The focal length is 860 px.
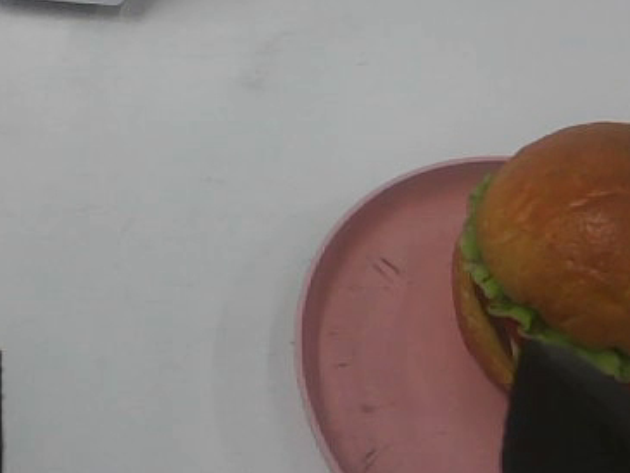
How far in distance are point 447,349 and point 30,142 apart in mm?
246

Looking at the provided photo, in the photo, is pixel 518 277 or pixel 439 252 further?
pixel 439 252

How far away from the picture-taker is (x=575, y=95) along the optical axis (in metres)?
0.508

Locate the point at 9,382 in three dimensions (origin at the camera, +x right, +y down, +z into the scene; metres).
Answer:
(-0.135, 0.064, 0.377)

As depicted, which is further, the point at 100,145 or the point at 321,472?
the point at 100,145

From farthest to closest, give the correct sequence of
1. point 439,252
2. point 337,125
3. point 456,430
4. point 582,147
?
point 337,125, point 439,252, point 456,430, point 582,147

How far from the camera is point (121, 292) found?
408 millimetres

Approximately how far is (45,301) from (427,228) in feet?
0.614

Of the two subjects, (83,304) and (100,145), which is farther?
(100,145)

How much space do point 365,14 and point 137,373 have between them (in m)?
0.277

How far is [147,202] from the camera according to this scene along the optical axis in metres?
0.441

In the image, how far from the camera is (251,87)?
49.5 cm

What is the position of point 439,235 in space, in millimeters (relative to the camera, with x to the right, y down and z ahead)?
(61, -1, 429)

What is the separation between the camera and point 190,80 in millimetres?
496

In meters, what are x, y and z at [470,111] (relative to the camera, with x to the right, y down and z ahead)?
(0.088, -0.072, 0.495)

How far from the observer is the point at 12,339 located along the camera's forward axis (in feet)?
1.279

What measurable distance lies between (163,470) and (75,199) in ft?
0.502

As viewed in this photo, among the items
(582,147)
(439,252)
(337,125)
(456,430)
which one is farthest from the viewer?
(337,125)

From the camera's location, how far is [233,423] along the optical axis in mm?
374

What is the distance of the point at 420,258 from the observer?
422 millimetres

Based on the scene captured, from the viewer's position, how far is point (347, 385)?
0.381m

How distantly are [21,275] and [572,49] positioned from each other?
34.7 centimetres

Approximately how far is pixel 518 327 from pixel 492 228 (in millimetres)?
39
